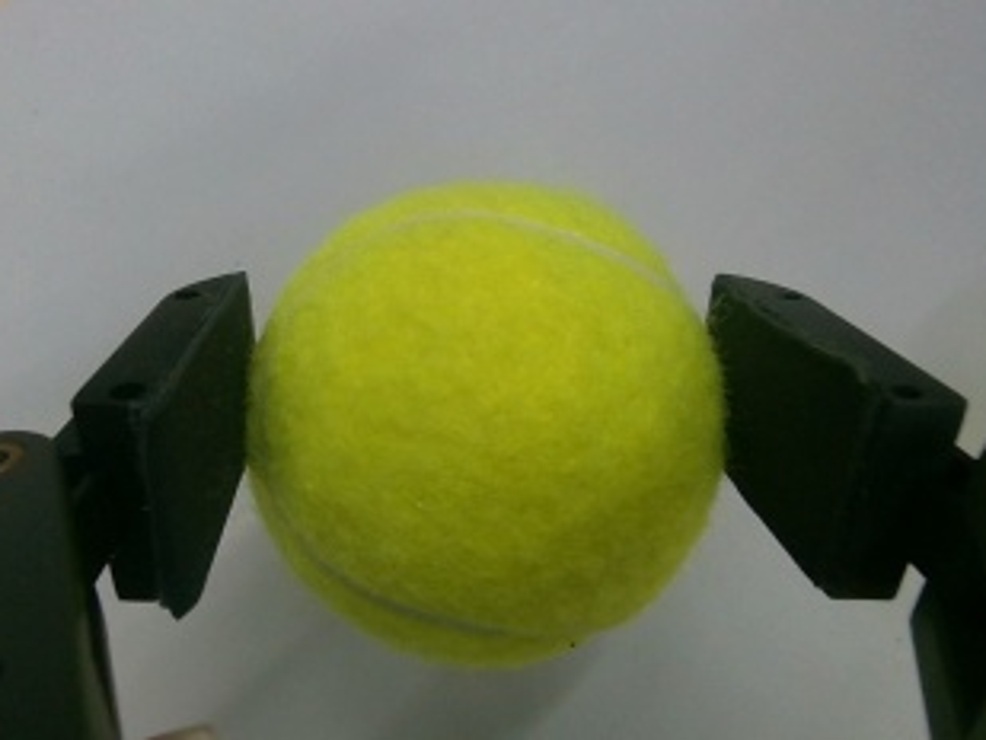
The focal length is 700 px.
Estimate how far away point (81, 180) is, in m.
0.175
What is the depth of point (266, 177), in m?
0.177
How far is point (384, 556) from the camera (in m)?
0.090
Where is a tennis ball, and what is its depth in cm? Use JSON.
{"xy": [486, 422], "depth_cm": 8.6}
